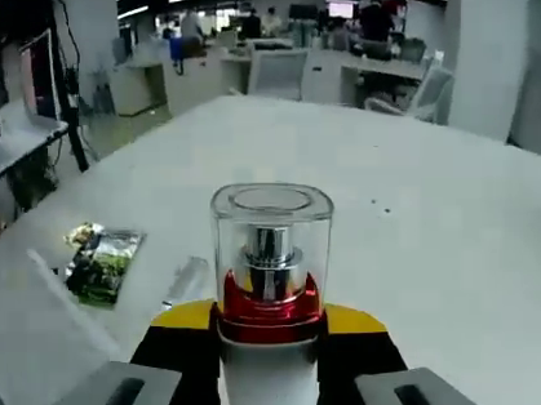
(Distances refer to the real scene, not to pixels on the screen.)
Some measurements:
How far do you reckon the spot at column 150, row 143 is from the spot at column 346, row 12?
about 4.99 m

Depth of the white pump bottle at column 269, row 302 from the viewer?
about 0.09 m

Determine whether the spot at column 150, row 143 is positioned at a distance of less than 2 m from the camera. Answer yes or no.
yes

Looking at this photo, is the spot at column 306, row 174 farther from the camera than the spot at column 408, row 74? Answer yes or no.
no

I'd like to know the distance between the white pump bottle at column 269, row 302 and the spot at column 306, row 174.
about 0.49 m

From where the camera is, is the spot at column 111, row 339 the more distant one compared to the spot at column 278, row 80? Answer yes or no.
no

